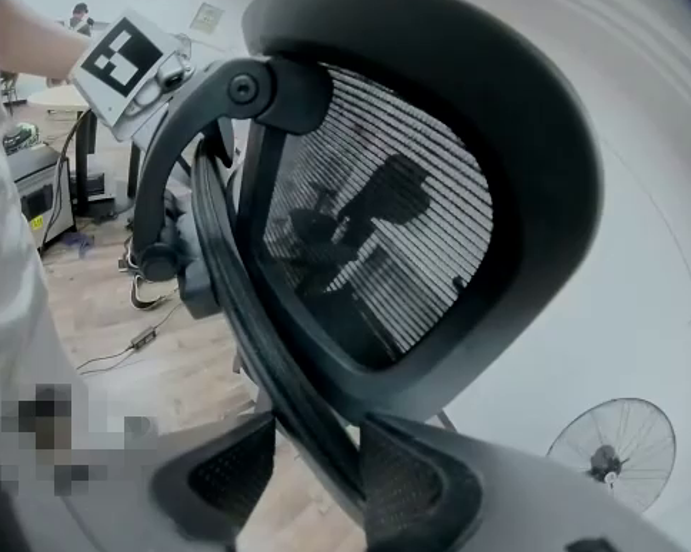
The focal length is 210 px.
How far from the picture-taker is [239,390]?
2.554 ft

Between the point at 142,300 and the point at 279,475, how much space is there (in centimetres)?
101.3

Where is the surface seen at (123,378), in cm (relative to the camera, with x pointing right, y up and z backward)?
(-84.1, -37.0, -50.4)

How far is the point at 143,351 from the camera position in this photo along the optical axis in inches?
24.31

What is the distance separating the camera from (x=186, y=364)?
704 mm

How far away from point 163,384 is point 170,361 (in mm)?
103

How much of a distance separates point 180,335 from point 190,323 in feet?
0.277

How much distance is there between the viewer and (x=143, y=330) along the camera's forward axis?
668mm

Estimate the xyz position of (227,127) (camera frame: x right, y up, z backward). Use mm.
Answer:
(-134, 184, -213)

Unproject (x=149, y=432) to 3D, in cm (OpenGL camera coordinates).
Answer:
(-69.3, -54.7, -45.1)

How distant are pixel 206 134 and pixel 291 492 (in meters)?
1.148

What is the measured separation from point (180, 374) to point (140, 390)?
0.175 m

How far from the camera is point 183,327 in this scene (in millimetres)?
799

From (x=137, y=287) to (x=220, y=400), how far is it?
0.687m

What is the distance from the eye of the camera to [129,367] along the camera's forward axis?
543 millimetres

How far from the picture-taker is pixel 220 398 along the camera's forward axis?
2.310 feet

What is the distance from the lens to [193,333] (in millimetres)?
814

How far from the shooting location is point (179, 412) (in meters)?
0.566
